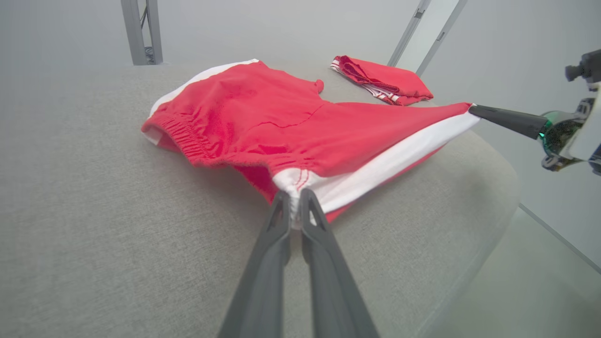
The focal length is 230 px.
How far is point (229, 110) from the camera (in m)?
0.238
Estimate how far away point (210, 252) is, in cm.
17.4
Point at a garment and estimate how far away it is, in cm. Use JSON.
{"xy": [243, 108], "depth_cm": 24.3}
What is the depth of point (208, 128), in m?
0.215
